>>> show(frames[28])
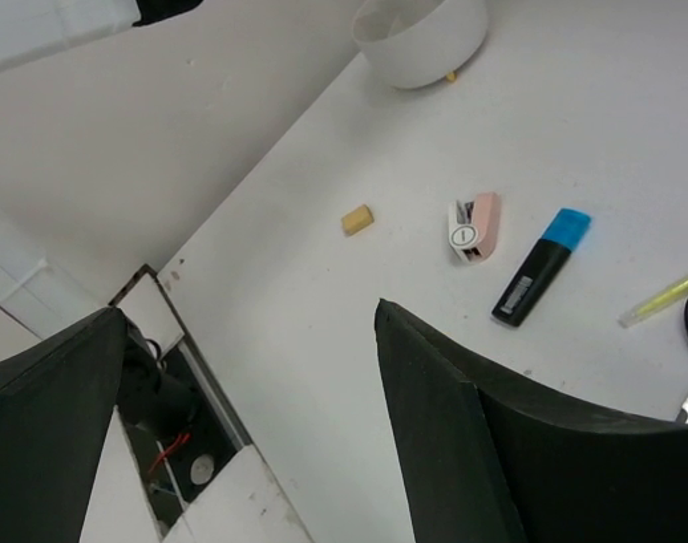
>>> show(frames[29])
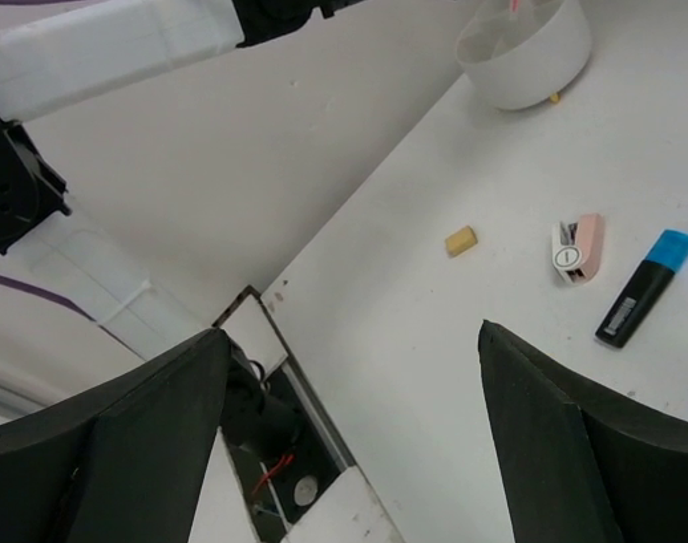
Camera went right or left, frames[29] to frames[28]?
right

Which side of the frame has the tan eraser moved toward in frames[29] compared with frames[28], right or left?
right

